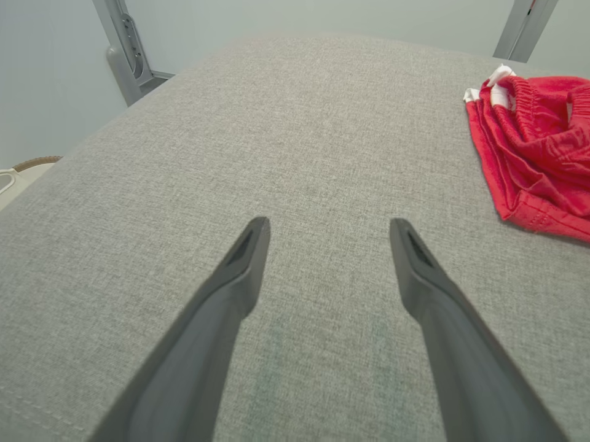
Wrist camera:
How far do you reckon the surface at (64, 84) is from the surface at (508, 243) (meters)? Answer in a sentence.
Measured in 3D, the distance from the surface at (64, 84) to the surface at (508, 243) is 0.756 meters.
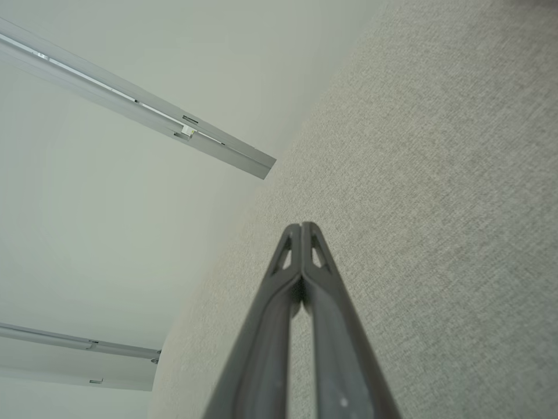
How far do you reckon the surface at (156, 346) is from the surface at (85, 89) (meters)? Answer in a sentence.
Measured in 3D, the distance from the surface at (156, 346) to the surface at (85, 89) is 1.063 meters.
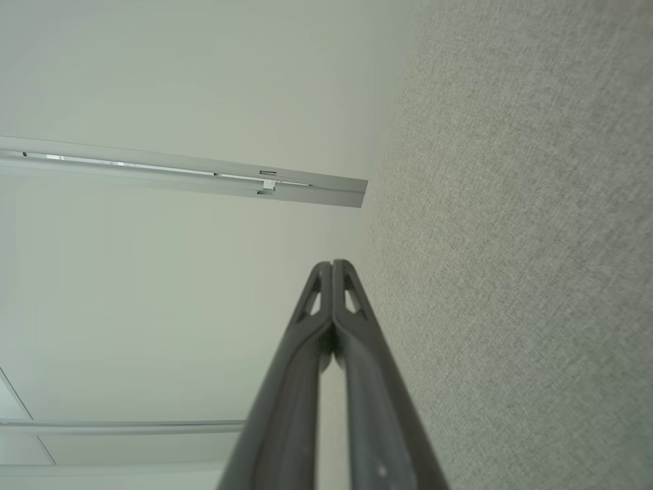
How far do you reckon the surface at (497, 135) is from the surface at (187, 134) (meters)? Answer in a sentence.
Measured in 3D, the distance from the surface at (497, 135) to the surface at (187, 134) is 0.609 meters.
